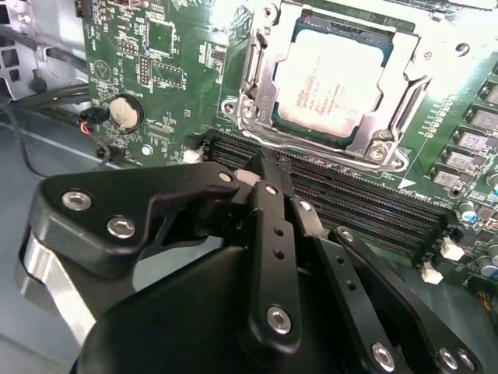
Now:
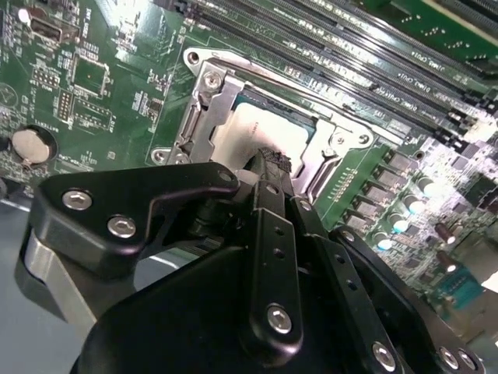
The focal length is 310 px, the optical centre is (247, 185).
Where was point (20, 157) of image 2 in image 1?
[117, 124]
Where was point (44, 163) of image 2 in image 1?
[136, 127]
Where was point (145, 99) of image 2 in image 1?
[209, 50]
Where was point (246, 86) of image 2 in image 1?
[305, 11]
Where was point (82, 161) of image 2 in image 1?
[164, 122]
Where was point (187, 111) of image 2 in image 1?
[247, 53]
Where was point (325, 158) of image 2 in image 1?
[409, 82]
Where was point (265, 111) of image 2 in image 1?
[330, 35]
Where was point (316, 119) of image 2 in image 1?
[392, 34]
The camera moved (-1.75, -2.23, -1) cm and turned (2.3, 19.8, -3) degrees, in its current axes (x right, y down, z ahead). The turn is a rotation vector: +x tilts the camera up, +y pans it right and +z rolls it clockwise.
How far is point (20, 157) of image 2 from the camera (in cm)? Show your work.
In image 1: (117, 124)
Lens distortion: small
With the camera's turn undone = (117, 124) rotated by (-2.3, -19.8, 3) degrees = (-31, 112)
Disparity in x = -31 - 20 = -51 px
Pixels from centre = -31 - 247 = -278 px
Depth = (focal length · move right - pixels from centre · move ahead) / disparity = (310 · (-1.75) - (-278) · (-1)) / (-51) = (-542.5 - 278) / (-51) = -820.5 / (-51) = 16.1 cm
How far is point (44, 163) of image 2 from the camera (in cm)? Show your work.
In image 1: (136, 127)
Lens distortion: small
With the camera's turn undone = (136, 127) rotated by (-2.3, -19.8, 3) degrees = (-3, 119)
Disparity in x = -3 - 44 = -47 px
Pixels from centre = -3 - 247 = -250 px
Depth = (focal length · move right - pixels from centre · move ahead) / disparity = (310 · (-1.75) - (-250) · (-1)) / (-47) = (-542.5 - 250) / (-47) = -792.5 / (-47) = 16.9 cm
